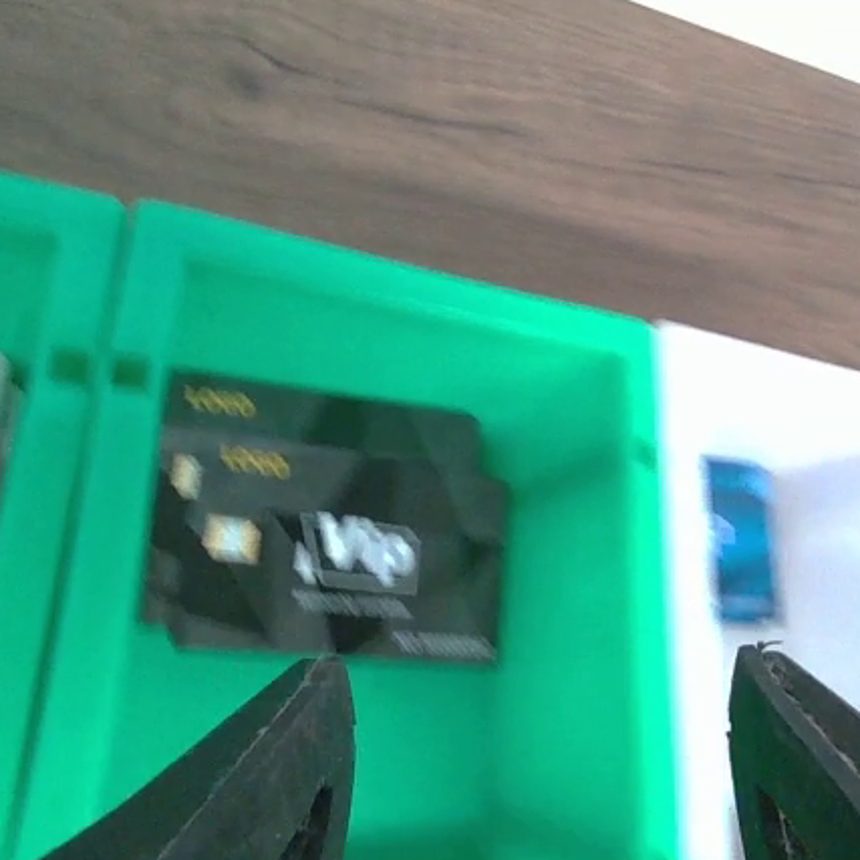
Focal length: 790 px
Sweeping left in the camera image, does the gripper travel away from or toward the blue credit card at pixel (738,486)?
=> away from
Nudging the blue credit card at pixel (738,486) sideways with fingers on its left side in the camera's view: toward the gripper or away from the gripper?
=> away from the gripper
